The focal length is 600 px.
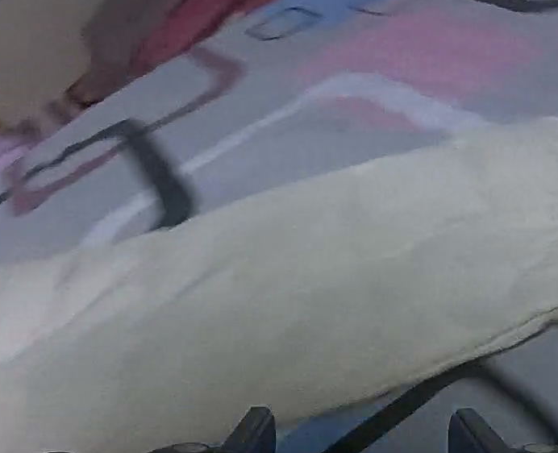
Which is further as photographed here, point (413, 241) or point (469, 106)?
point (469, 106)

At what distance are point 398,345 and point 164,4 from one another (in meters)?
1.306

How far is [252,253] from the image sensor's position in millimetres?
295

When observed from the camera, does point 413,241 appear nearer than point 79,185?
Yes

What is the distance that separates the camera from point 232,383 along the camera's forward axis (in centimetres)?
24.0

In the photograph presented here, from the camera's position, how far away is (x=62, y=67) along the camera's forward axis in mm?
1783

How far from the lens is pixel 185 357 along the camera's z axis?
0.259 m

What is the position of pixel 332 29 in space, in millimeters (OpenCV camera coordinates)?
(47, -188, 550)

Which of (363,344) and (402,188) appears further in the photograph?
(402,188)

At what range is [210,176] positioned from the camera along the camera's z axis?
0.409m

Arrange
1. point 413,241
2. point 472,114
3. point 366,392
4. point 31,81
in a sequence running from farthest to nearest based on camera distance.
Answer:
1. point 31,81
2. point 472,114
3. point 413,241
4. point 366,392

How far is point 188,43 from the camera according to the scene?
1.289m

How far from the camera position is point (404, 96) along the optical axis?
402 mm

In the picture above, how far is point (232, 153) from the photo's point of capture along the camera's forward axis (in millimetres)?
422

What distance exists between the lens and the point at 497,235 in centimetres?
25.1

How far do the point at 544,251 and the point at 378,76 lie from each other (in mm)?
241

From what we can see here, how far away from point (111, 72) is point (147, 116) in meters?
1.028

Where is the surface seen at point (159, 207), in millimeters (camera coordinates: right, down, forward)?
(-82, -13, 403)

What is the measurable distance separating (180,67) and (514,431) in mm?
534

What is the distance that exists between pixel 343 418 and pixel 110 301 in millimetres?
147

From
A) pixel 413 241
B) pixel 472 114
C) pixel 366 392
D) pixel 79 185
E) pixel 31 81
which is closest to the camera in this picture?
pixel 366 392

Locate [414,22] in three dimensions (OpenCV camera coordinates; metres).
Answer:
(0.115, -0.184, 0.503)

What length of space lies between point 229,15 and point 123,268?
1.081 meters
